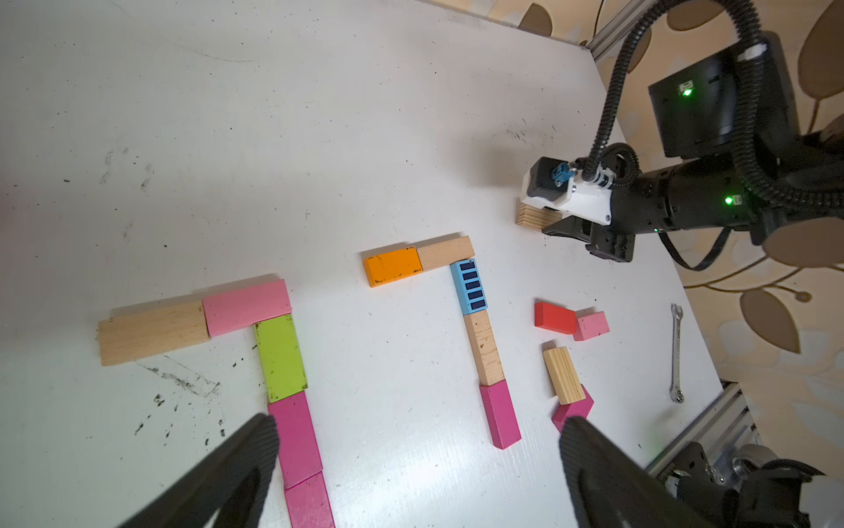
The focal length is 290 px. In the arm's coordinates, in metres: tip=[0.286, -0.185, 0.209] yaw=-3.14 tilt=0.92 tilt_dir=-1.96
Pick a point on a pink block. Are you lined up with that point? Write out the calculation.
Pink block: pixel (247, 306)
Going straight down, the gripper lands at: (324, 399)
Offset right in the image: about -0.070 m
Offset up in the image: about 0.067 m
Image right, in the arm's axes = (cos(yaw), sin(yaw)) = (cos(-3.14), sin(-3.14)) = (-1.000, -0.002)
Image up, in the arm's axes = (-sin(yaw), cos(yaw)) = (0.002, -1.000)
Move = offset right * image right + offset up * image up = -0.070 * (-1.000, -0.002) + 0.067 * (0.002, -1.000) = (0.070, -0.067) m
Target = tip + move = (0.286, -0.185) + (0.070, -0.067) = (0.356, -0.252) m
Distance to move = sqrt(0.070^2 + (-0.067)^2) = 0.097 m
Lined up (within 0.02 m)? 0.097 >= 0.02, so no
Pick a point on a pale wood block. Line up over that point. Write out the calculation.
Pale wood block: pixel (152, 331)
Going straight down, the gripper lands at: (324, 399)
Offset right in the image: about -0.126 m
Offset up in the image: about 0.045 m
Image right, in the arm's axes = (cos(yaw), sin(yaw)) = (cos(-3.14), sin(-3.14)) = (-1.000, -0.002)
Image up, in the arm's axes = (-sin(yaw), cos(yaw)) = (0.002, -1.000)
Move = offset right * image right + offset up * image up = -0.126 * (-1.000, -0.002) + 0.045 * (0.002, -1.000) = (0.126, -0.045) m
Target = tip + move = (0.286, -0.185) + (0.126, -0.045) = (0.412, -0.230) m
Distance to move = sqrt(0.126^2 + (-0.045)^2) = 0.134 m
Lined up already (within 0.02 m)? 0.134 >= 0.02, so no
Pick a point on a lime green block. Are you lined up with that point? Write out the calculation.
Lime green block: pixel (279, 357)
Going straight down, the gripper lands at: (324, 399)
Offset right in the image: about -0.040 m
Offset up in the image: about 0.031 m
Image right, in the arm's axes = (cos(yaw), sin(yaw)) = (cos(-3.14), sin(-3.14)) = (-1.000, -0.002)
Image up, in the arm's axes = (-sin(yaw), cos(yaw)) = (0.002, -1.000)
Move = offset right * image right + offset up * image up = -0.040 * (-1.000, -0.002) + 0.031 * (0.002, -1.000) = (0.040, -0.031) m
Target = tip + move = (0.286, -0.185) + (0.040, -0.031) = (0.326, -0.216) m
Distance to move = sqrt(0.040^2 + (-0.031)^2) = 0.051 m
Lined up (within 0.02 m)? 0.051 >= 0.02, so no
